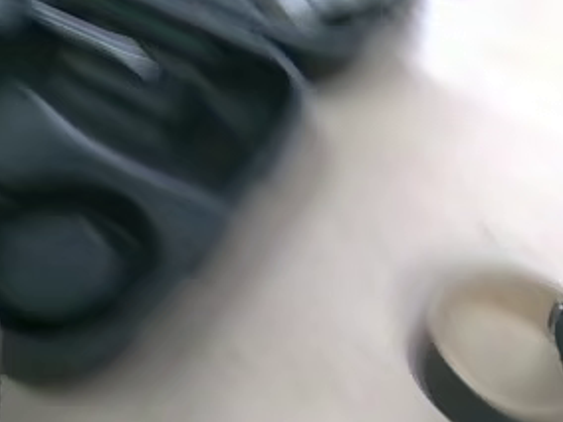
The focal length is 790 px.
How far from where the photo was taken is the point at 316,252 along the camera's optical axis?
0.836ft

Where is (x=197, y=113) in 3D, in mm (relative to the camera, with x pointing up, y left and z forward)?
(33, 28, 265)

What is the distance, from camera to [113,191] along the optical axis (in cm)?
23.5

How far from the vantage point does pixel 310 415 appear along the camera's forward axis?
0.715 feet

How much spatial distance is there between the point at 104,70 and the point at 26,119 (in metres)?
0.037

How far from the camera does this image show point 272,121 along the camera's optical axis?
10.39 inches

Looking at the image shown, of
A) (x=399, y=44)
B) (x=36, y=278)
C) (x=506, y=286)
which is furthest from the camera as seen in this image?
(x=399, y=44)

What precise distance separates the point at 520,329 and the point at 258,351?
0.265 ft

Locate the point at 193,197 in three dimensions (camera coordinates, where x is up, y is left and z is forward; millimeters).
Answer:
(4, 27, 238)

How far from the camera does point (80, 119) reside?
25.8 cm

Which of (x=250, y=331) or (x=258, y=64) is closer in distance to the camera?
(x=250, y=331)

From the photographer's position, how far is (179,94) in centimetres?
26.8

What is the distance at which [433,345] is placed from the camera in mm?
231

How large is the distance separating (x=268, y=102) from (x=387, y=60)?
0.076 m

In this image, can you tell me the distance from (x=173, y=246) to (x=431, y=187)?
103 mm

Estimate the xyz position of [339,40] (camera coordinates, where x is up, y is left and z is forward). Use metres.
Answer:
(0.063, -0.021, 0.296)

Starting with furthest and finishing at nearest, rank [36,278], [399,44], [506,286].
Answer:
1. [399,44]
2. [506,286]
3. [36,278]

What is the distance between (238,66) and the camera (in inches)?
10.84

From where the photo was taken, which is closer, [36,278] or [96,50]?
[36,278]

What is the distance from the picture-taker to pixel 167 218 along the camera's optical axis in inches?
9.05

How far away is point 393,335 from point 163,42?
0.418 feet

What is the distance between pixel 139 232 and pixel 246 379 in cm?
5.3
